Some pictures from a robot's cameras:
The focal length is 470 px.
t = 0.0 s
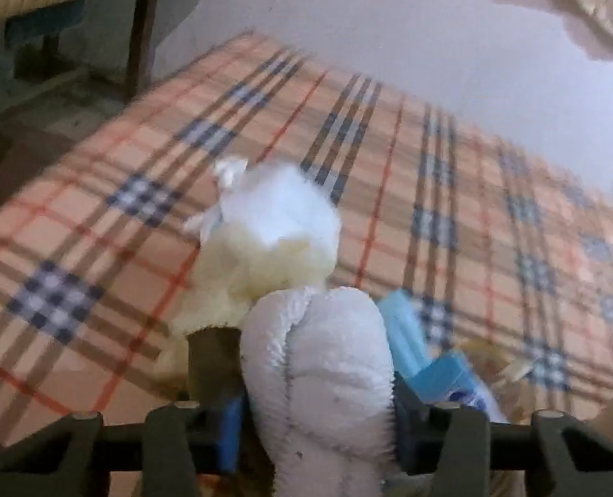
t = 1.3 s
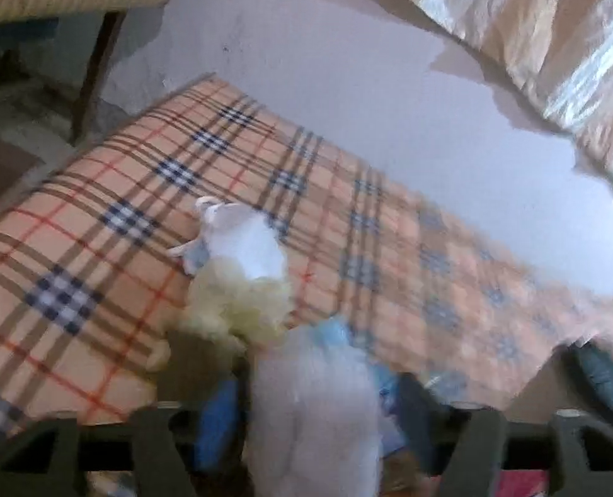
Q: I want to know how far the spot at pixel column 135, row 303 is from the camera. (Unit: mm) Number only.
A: 288
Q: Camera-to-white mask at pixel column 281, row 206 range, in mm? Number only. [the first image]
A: 253
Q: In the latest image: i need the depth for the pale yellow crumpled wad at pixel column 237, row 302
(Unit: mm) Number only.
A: 277
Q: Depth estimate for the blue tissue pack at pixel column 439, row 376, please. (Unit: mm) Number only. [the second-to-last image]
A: 191
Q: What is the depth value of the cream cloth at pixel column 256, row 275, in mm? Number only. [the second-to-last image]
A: 213
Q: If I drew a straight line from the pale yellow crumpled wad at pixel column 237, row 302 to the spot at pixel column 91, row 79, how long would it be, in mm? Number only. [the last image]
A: 969
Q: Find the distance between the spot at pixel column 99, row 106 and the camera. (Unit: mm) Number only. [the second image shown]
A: 1153
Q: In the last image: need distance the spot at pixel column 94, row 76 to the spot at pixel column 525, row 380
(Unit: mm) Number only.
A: 1067
